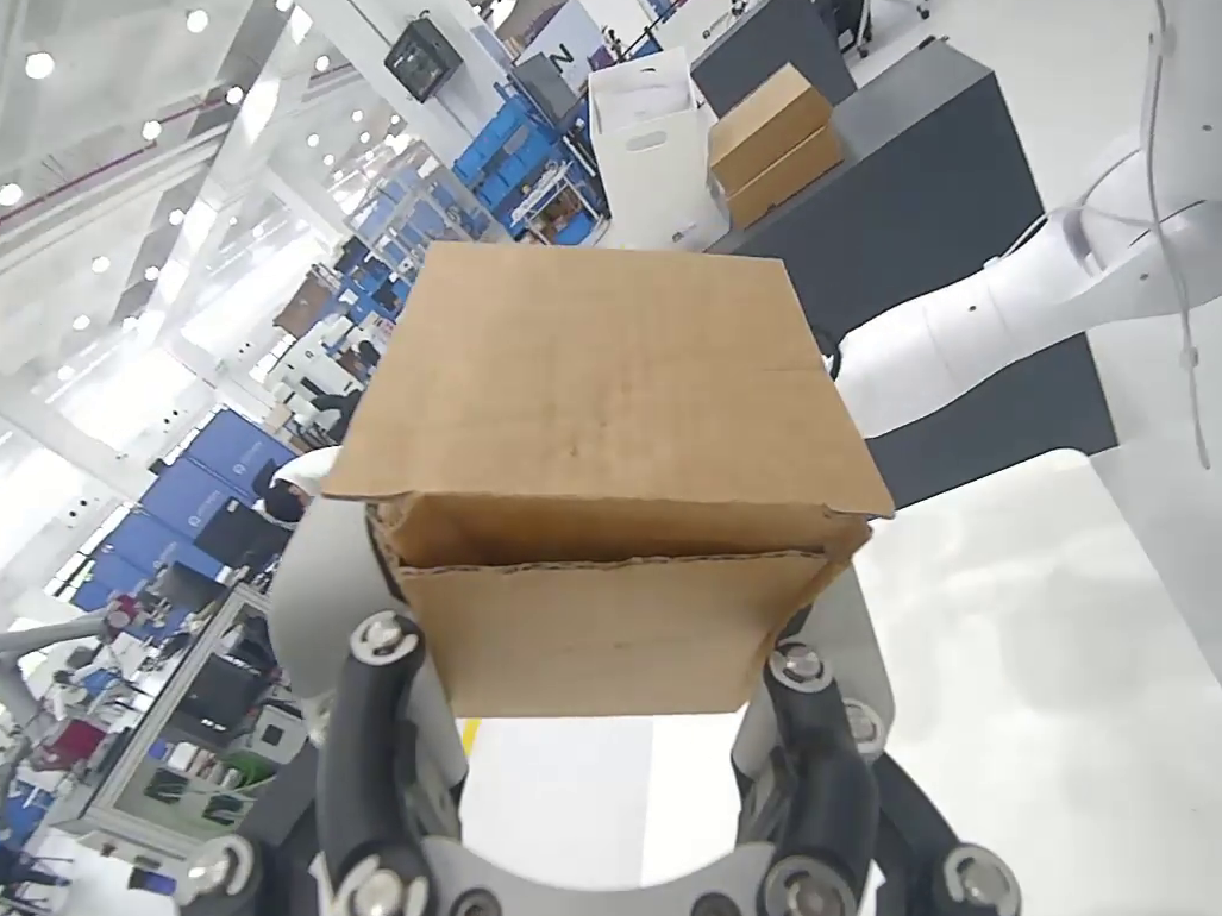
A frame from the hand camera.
<question>width of the carton at [591, 424], in cm?</question>
<answer>8.3</answer>
